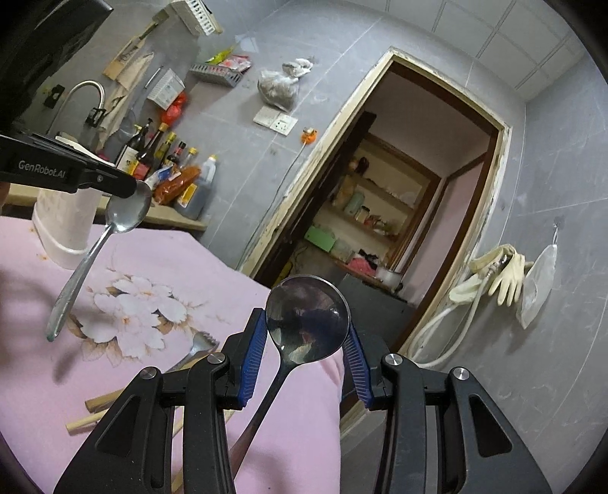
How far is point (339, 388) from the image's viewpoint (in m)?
0.31

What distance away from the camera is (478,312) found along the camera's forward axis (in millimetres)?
664

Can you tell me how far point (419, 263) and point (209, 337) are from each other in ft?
5.50

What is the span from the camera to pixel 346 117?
0.81 m

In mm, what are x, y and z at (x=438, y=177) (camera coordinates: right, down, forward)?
(1333, -746, 1913)

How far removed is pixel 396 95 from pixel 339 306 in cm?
202.0

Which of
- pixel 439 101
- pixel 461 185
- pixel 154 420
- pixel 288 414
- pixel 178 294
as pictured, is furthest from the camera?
pixel 461 185

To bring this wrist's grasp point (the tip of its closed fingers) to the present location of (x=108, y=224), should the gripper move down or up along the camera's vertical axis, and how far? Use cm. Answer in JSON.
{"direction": "up", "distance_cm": 5.9}

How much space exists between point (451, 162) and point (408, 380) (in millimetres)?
2399

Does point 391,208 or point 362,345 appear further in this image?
point 391,208

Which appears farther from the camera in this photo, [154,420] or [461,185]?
[461,185]

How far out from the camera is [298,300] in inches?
4.21

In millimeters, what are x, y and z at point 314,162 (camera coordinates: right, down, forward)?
(48, -343, 829)

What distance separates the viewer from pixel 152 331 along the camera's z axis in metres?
0.20

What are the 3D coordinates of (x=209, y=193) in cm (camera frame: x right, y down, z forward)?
(-34.9, -22.9, 81.6)

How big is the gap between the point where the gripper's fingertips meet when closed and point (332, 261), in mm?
1996

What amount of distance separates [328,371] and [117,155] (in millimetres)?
1108

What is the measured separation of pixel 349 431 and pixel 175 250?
0.99 meters

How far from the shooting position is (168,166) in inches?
29.04

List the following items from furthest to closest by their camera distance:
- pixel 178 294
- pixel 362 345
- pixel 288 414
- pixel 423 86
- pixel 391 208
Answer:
pixel 391 208, pixel 423 86, pixel 178 294, pixel 288 414, pixel 362 345

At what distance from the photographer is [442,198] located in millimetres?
1723

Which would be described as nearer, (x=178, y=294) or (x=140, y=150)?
(x=178, y=294)

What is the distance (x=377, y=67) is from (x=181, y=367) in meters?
1.24

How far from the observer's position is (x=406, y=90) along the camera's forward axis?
133.0cm

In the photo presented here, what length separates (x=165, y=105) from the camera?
0.74 m

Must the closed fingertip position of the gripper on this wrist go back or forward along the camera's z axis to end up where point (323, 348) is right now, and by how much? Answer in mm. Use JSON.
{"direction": "back", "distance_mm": 30}

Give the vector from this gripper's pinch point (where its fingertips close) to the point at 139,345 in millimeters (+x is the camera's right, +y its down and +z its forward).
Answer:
(-156, 52, 42)
